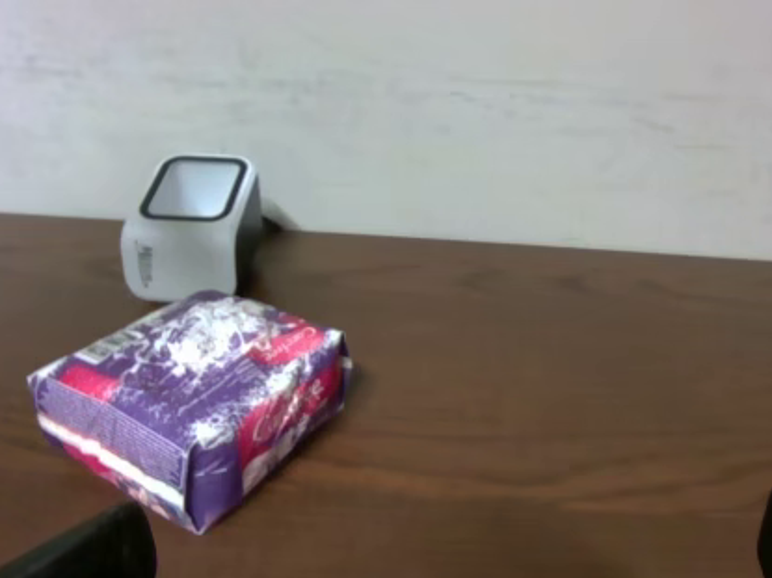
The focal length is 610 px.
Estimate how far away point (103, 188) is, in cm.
60.4
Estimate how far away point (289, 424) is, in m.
0.316
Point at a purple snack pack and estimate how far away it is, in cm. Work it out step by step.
Pixel: (186, 400)
Opposite edges: (96, 474), (275, 309)
Size in the image = √((275 − 96)² + (474 − 309)²) = 243 px
Actual size ≈ 12.5 cm
Depth = focal length × actual size ÷ size in the image = 610 × 12.5 ÷ 243 = 31.4 cm
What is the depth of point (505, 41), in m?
0.515
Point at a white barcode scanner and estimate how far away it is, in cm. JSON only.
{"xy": [192, 233], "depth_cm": 45.2}
